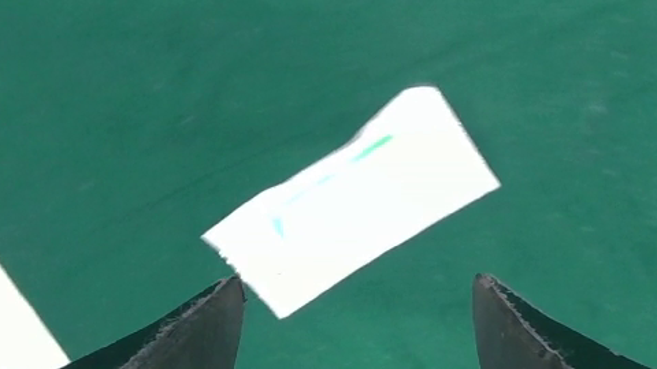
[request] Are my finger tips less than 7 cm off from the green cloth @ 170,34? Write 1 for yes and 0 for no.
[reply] 0
